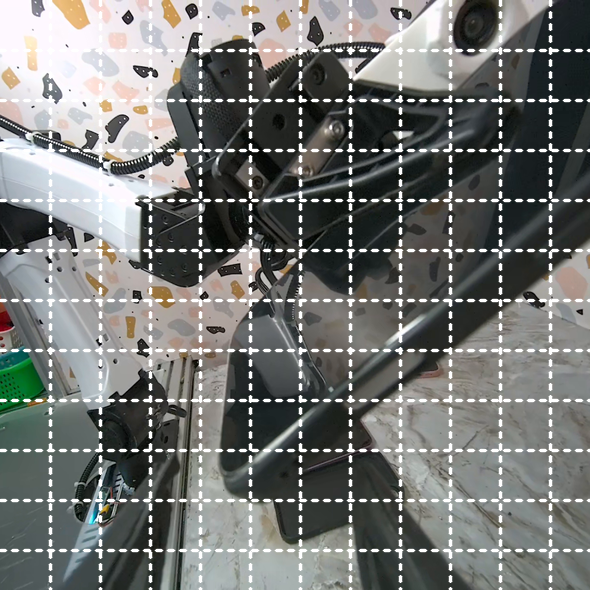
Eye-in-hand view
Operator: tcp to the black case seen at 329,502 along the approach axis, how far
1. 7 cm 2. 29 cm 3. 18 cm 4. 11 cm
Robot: 3.
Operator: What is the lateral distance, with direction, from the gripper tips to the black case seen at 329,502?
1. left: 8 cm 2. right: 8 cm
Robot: 2.
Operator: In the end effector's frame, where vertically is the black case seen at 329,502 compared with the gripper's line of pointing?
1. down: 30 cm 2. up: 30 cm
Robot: 1.
